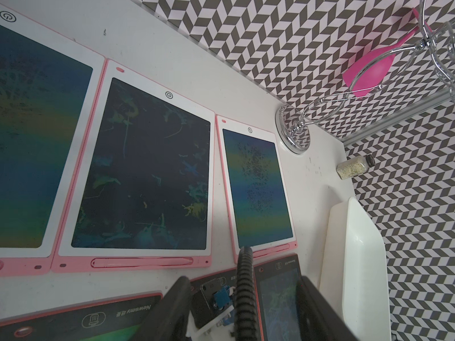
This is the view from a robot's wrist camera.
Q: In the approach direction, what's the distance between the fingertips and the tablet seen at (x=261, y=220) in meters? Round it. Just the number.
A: 0.27
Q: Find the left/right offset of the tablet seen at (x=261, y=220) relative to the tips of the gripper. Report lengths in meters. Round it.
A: right by 0.06
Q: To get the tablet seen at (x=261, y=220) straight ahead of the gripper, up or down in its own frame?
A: down
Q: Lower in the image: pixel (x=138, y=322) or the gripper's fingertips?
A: pixel (x=138, y=322)
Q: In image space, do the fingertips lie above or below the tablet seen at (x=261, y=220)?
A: below
